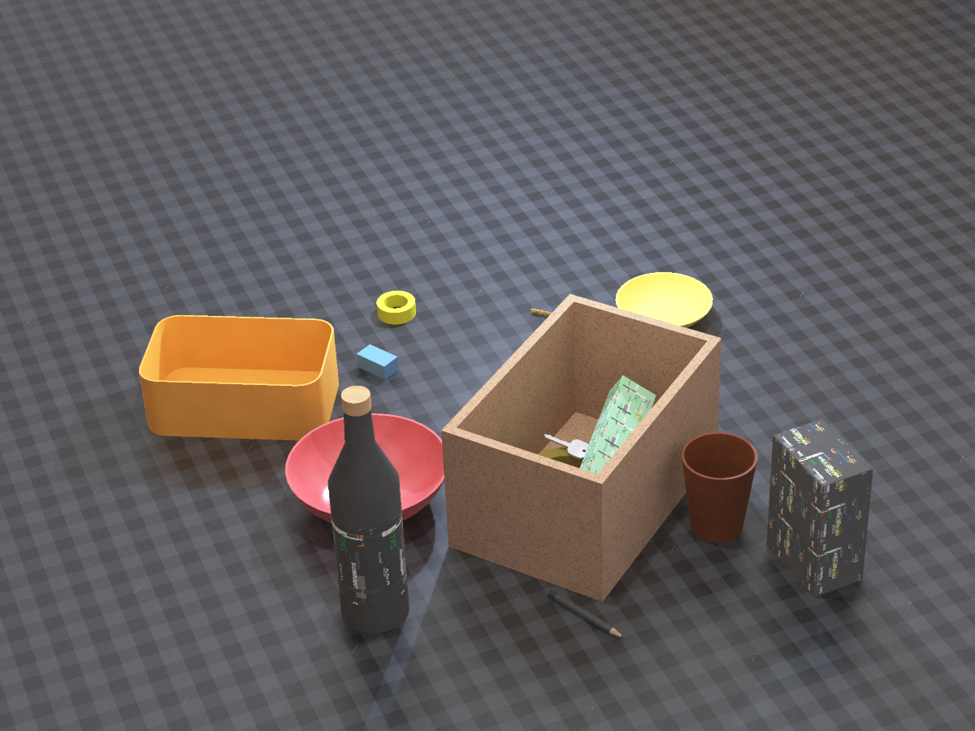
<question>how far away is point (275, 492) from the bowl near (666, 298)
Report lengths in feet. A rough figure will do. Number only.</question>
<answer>2</answer>
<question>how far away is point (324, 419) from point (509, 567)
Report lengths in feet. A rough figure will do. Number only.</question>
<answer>1</answer>
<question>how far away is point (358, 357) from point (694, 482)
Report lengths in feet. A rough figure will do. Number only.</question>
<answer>2</answer>
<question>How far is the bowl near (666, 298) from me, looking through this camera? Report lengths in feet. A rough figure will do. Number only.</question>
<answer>9</answer>
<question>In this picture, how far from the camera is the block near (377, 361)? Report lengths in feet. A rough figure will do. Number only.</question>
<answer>9</answer>
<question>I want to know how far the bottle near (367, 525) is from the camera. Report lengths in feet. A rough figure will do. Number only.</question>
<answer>7</answer>
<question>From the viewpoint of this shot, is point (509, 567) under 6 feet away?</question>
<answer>no</answer>
